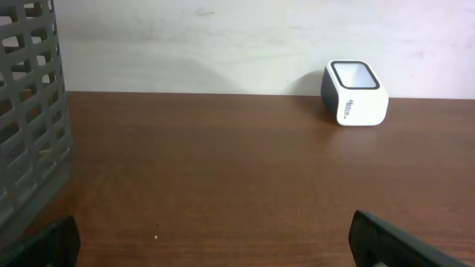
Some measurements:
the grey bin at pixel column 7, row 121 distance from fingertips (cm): 23
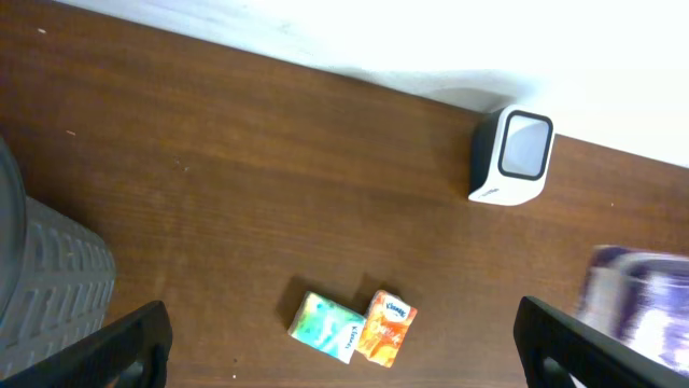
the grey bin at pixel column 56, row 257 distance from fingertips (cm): 22
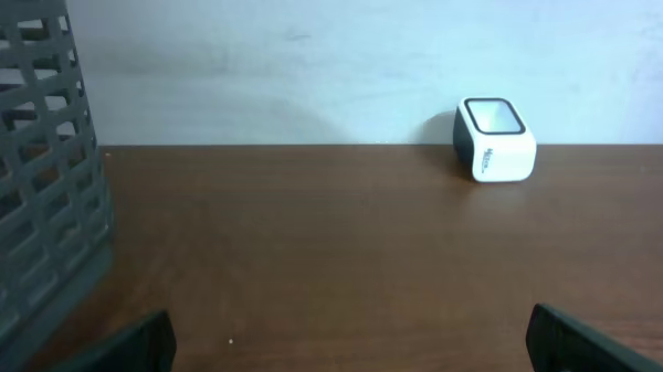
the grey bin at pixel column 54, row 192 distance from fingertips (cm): 27
